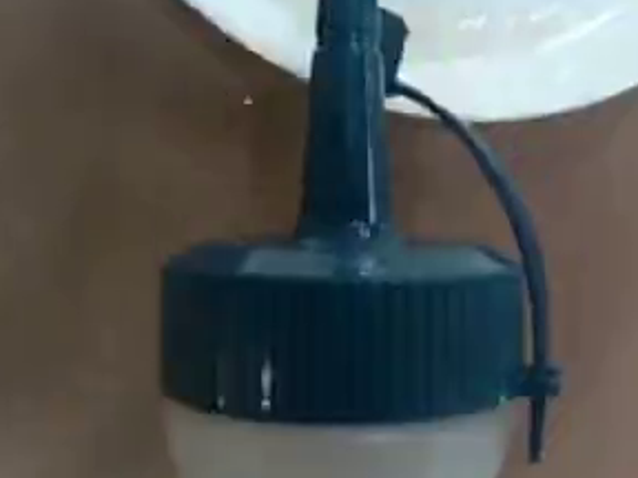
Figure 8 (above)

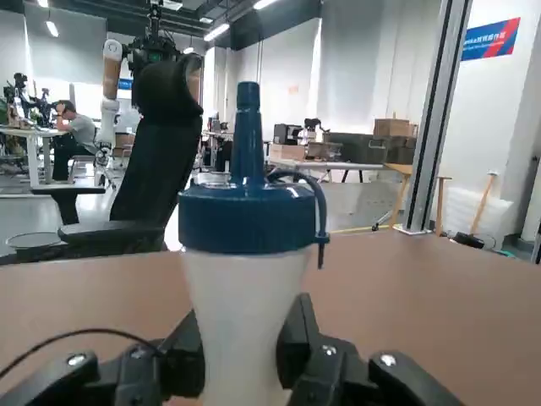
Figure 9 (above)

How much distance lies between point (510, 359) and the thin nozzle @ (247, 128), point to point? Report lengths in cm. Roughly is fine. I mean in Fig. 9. 33cm
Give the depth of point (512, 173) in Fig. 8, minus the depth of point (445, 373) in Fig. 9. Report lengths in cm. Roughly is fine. -6cm
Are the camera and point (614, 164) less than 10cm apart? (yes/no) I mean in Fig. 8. No
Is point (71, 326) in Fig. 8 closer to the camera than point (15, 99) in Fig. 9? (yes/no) Yes
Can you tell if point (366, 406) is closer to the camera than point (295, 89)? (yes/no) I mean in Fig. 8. Yes
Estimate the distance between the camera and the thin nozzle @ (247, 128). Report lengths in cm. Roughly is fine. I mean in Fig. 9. 11cm
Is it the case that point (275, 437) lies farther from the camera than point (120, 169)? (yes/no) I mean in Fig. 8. No
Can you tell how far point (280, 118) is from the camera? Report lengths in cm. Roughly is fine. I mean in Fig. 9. 593cm
